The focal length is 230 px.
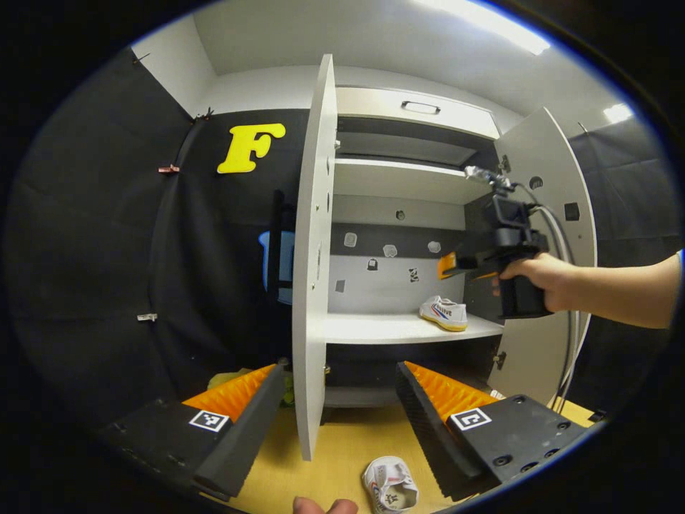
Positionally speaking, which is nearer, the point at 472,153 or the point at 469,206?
the point at 472,153

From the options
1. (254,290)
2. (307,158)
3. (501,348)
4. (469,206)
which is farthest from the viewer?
(254,290)

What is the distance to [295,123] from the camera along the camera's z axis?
2.867 ft

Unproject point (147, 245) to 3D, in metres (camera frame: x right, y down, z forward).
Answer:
(-0.806, -0.059, 0.688)

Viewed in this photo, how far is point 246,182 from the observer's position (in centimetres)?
84.2

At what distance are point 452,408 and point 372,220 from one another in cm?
72.9

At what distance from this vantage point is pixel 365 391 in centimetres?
48.8

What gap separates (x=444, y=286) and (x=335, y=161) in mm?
594

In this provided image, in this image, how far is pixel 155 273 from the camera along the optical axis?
28.68 inches

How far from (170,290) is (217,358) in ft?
1.28

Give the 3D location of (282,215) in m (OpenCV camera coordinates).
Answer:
(-0.231, -0.179, 0.841)

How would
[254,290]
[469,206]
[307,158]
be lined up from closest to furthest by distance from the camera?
[307,158], [469,206], [254,290]

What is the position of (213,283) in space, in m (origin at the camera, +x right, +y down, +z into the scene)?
(-0.521, 0.119, 0.815)

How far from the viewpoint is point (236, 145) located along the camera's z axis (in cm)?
83.9

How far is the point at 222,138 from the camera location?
83.3 centimetres

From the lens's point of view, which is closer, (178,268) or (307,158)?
(307,158)

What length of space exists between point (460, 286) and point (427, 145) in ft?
1.87

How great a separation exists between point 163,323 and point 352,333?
0.85 meters

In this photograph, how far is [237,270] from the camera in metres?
0.83

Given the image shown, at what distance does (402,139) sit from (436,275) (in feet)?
1.74

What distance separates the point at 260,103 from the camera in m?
0.86

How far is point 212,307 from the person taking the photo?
81.1 centimetres

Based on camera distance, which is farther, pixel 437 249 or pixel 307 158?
pixel 437 249
